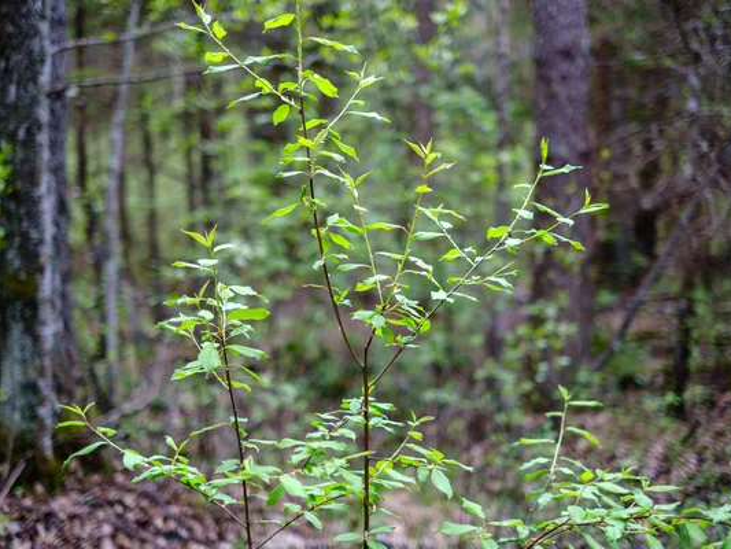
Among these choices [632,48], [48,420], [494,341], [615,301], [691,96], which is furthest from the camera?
[615,301]

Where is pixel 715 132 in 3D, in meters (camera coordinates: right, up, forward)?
(3.33, 1.35, 5.28)

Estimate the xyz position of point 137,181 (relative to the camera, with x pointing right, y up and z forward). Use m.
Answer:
(-5.52, 2.24, 13.45)

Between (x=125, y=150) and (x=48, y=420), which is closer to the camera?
(x=48, y=420)

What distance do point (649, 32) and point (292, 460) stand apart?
22.9 feet

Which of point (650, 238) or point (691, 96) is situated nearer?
point (691, 96)

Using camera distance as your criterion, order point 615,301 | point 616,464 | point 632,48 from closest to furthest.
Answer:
point 616,464, point 632,48, point 615,301

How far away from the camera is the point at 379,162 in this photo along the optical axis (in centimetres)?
974

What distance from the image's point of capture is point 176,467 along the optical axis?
1.85 metres

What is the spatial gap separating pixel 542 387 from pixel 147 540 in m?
5.04

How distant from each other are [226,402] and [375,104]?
24.7 ft

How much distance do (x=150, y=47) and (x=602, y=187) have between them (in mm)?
7512

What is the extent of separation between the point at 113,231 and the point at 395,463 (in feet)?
19.0

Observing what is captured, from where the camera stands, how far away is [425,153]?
199 cm

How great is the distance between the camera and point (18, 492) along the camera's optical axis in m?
3.74

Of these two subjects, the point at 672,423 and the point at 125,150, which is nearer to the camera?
the point at 672,423

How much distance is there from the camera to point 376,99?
11.9 meters

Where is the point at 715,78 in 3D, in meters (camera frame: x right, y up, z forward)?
(3.39, 1.89, 5.37)

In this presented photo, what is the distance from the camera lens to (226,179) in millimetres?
9182

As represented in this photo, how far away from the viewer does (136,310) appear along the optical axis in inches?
356

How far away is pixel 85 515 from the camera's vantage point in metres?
3.81

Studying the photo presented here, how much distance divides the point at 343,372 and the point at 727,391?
6553 mm

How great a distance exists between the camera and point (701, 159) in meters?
5.42
